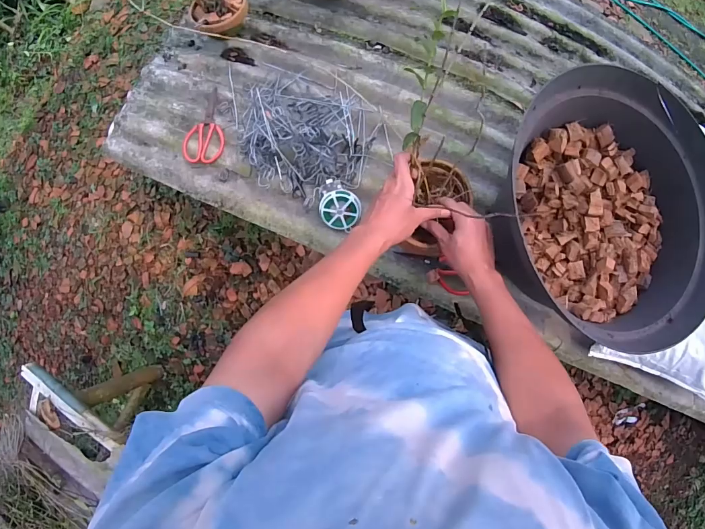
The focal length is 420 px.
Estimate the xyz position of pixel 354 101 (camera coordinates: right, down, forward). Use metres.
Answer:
(0.006, -0.360, 0.870)

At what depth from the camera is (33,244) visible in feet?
4.81

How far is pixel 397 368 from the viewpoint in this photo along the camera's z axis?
0.40m

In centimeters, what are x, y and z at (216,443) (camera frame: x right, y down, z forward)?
(-9.1, 12.1, 25.1)

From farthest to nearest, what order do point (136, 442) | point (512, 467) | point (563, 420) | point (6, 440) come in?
1. point (6, 440)
2. point (563, 420)
3. point (136, 442)
4. point (512, 467)

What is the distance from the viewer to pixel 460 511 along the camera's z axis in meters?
0.20

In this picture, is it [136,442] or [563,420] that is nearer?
[136,442]

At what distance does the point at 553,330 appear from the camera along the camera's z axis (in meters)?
0.83

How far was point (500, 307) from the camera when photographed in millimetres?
515

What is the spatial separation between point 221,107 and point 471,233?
0.65 metres

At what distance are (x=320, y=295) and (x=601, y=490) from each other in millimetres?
343

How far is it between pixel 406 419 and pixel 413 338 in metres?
0.16

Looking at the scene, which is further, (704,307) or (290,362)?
(704,307)

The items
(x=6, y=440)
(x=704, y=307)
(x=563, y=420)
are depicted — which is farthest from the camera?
(x=6, y=440)

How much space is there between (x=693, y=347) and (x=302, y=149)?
3.121 feet

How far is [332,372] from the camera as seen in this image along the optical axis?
1.422 feet

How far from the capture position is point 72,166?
4.854ft

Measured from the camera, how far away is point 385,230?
1.832 ft

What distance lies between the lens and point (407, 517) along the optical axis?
0.19 m

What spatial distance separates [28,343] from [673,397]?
2.40 m

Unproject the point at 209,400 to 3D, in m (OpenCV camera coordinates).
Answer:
(-0.112, 0.108, 0.302)

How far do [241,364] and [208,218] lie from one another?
122.5cm

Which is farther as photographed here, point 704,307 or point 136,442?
point 704,307
